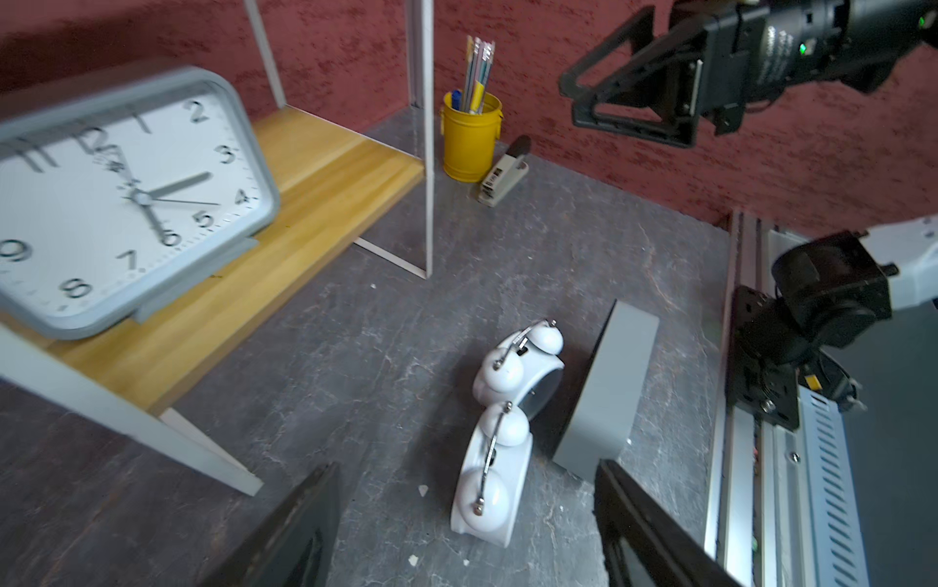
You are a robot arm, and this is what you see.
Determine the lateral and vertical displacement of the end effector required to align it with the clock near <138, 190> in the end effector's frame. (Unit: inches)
7.4 left; 2.0 up
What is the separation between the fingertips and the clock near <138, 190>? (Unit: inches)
9.2
